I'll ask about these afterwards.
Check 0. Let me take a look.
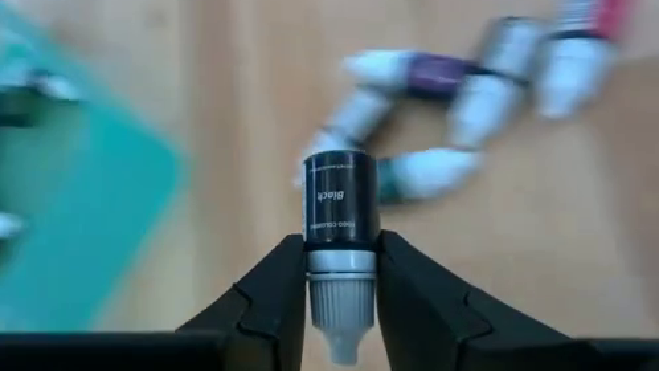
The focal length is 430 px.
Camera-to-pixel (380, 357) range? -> 16.3 centimetres
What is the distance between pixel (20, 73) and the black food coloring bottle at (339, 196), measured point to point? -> 28.1 centimetres
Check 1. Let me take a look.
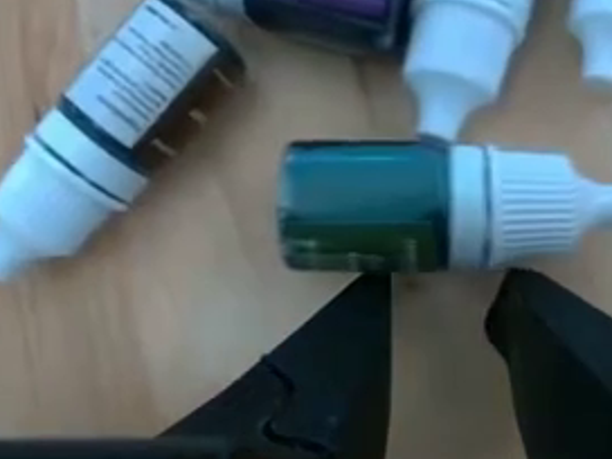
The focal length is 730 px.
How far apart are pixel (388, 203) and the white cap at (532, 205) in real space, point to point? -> 1.9 centimetres
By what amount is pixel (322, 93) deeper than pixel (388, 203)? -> 2.1 centimetres
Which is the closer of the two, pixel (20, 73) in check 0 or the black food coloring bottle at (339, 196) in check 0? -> the black food coloring bottle at (339, 196) in check 0
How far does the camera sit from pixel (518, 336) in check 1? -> 9.5 centimetres
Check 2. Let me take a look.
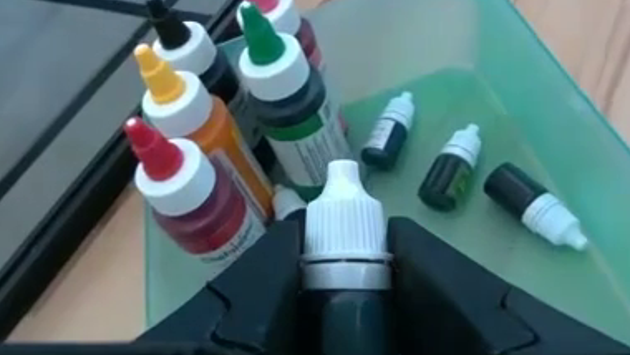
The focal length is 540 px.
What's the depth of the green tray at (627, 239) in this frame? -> 20.8 centimetres
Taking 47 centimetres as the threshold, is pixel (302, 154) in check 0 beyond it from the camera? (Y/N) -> N
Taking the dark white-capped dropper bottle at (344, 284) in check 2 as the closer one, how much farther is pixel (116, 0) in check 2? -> 204.4 centimetres
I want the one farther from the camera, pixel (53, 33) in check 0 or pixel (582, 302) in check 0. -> pixel (53, 33) in check 0
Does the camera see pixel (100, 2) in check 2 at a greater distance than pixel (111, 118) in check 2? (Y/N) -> Y
